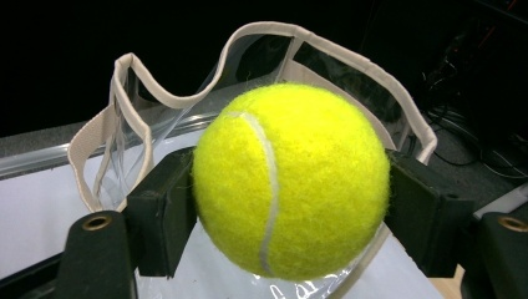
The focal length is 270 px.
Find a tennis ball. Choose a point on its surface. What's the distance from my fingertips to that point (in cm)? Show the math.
Where the fingertips would meet: at (284, 169), depth ≈ 11.2 cm
Tennis ball: at (290, 171), depth ≈ 5.6 cm
Forward = object depth - fingertip depth = 5.6 - 11.2 = -5.6 cm
Right of the fingertips ≈ -0.3 cm
Down from the fingertips ≈ -0.4 cm
Straight-line distance = √(forward² + right² + down²) = √((-5.6)² + (-0.3)² + (-0.4)²) = 5.6 cm
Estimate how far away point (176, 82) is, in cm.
120.4
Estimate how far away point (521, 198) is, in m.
1.26
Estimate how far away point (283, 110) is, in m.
0.06
